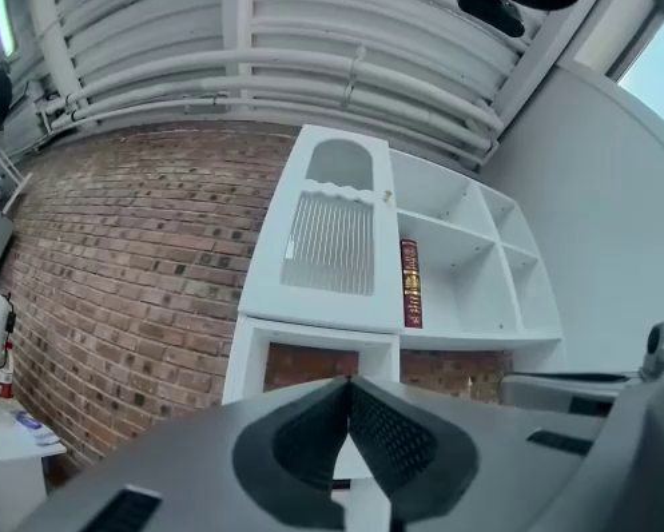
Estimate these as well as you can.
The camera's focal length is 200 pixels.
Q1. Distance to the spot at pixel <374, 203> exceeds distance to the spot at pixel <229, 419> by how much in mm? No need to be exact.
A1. 428

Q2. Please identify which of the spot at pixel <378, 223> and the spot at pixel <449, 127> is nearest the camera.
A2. spot at pixel <378, 223>

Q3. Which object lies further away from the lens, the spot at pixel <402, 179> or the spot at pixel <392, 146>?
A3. spot at pixel <392, 146>

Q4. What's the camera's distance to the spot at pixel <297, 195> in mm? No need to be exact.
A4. 460

